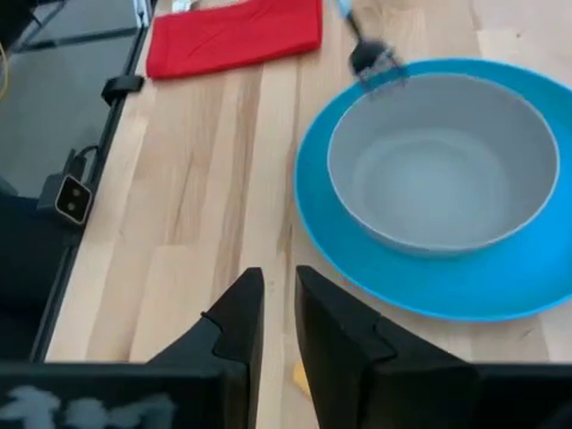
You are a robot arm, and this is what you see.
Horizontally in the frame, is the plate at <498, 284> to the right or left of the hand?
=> Right.
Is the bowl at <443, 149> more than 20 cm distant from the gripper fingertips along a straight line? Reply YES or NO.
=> YES.
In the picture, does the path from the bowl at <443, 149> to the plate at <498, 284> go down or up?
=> Down.
